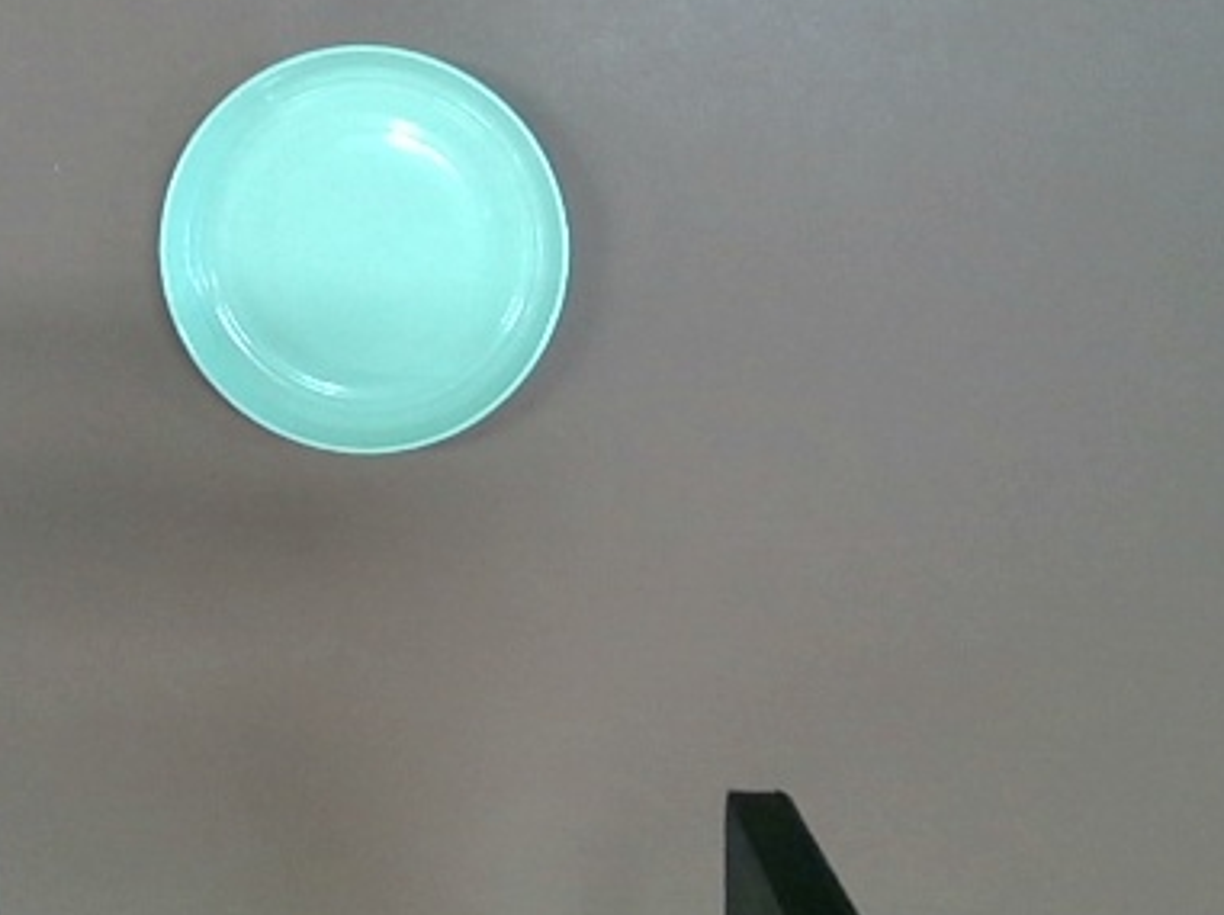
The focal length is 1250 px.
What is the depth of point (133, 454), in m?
0.652
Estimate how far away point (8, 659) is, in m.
0.675
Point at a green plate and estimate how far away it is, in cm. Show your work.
Location: (364, 229)
Opposite edges: (220, 106), (507, 392)
Span in pixels = sqrt((507 - 220)^2 + (392 - 106)^2) = 405 px
Real span ≈ 19.6 cm
Depth = focal length * real span / span in pixels = 1250 * 19.6 / 405 = 60.5 cm
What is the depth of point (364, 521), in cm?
65.4
